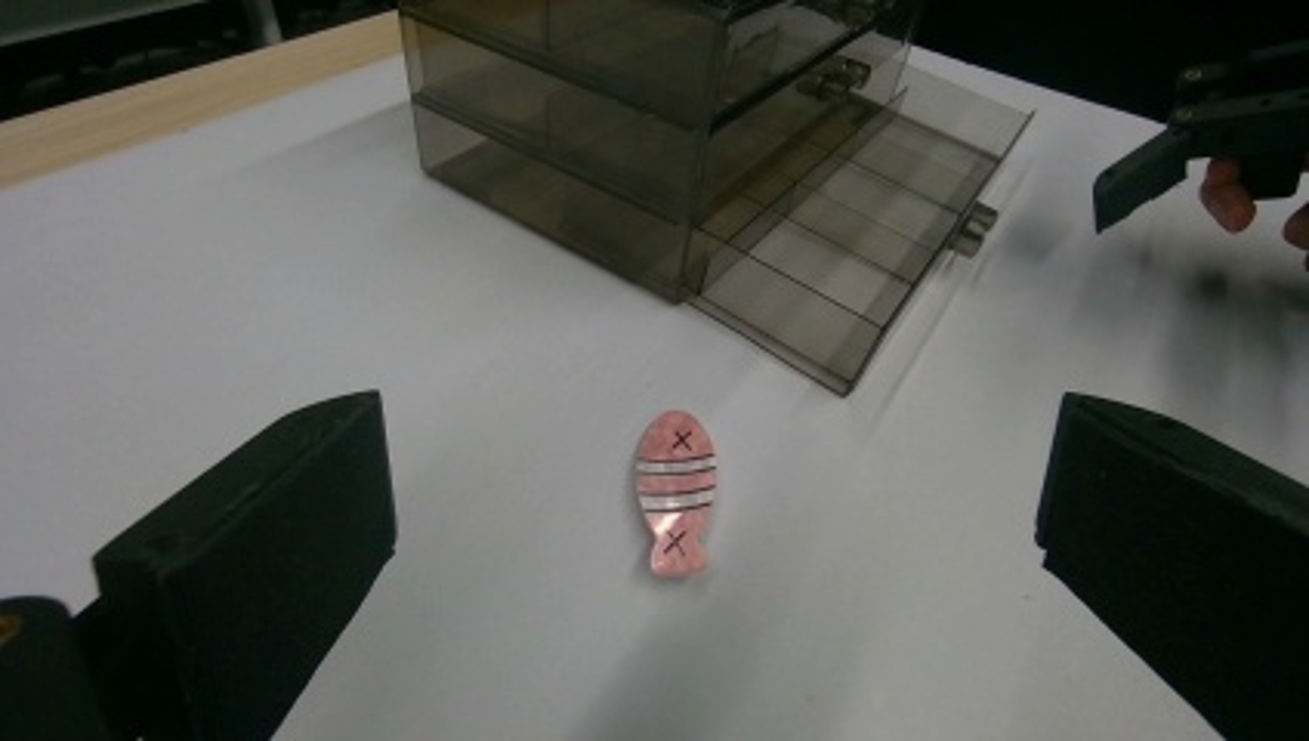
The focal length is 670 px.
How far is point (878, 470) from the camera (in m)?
0.210
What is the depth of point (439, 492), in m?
0.186
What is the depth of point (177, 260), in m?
0.234
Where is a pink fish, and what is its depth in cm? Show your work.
Position in the image: (674, 455)
Edges: (637, 494), (714, 494)
Size in pixels = 714 - 637 = 77 px
Actual size: about 2.2 cm
Distance from the camera = focal length * actual size / size in pixels = 670 * 2.2 / 77 = 19.1 cm
